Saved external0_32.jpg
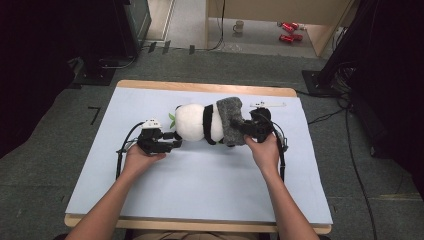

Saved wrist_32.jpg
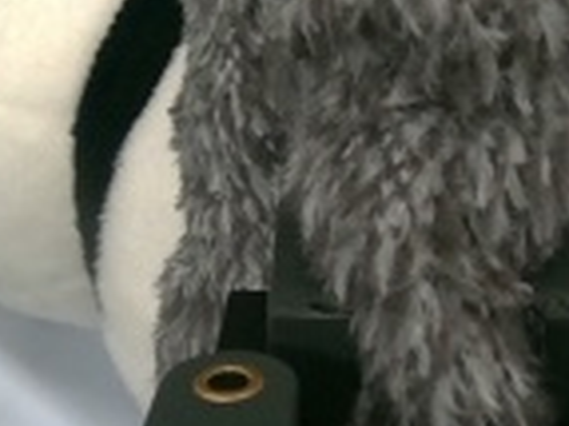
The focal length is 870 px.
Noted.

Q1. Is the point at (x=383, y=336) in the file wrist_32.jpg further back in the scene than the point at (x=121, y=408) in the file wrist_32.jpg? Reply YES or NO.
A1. NO.

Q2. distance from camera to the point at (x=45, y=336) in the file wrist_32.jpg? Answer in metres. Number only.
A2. 0.289

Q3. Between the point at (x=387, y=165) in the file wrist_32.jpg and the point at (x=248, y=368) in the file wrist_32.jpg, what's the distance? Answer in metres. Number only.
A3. 0.023

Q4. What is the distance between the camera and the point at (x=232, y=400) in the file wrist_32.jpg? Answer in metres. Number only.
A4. 0.072

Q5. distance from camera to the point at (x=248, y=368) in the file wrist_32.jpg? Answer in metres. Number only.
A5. 0.075

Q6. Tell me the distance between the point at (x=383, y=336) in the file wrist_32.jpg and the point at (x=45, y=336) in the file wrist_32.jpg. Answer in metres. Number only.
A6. 0.229

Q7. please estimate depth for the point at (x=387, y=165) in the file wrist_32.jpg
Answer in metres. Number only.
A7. 0.082

